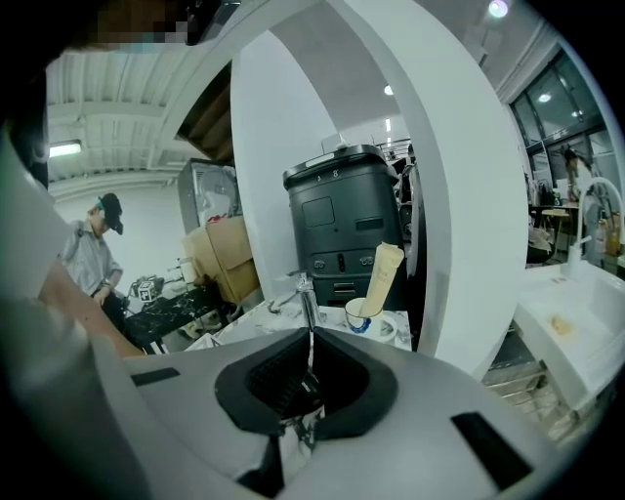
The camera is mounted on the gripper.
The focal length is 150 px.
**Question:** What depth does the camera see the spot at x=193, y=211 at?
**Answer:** about 120.1 centimetres

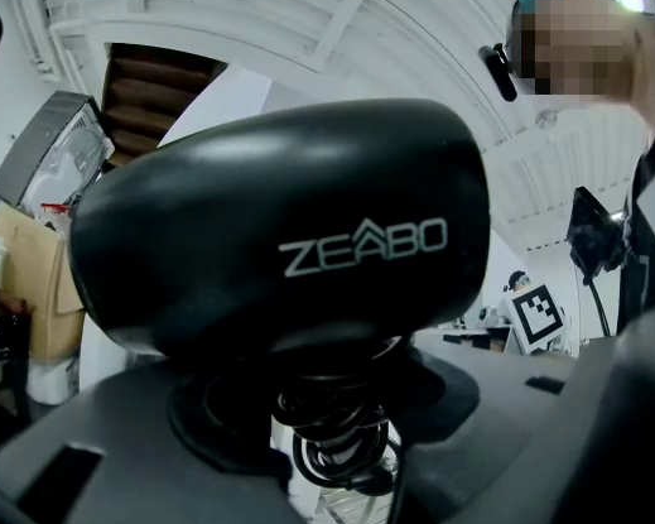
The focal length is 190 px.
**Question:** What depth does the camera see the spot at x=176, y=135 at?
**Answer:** about 68.6 centimetres

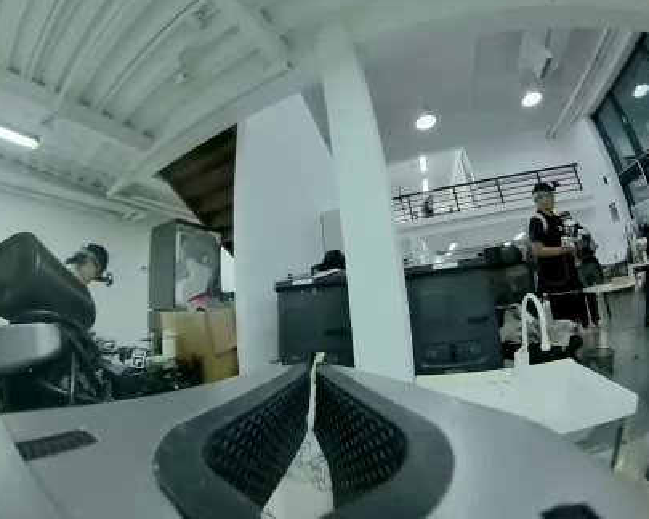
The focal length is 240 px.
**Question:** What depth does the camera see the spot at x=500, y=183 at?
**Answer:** about 528.0 centimetres

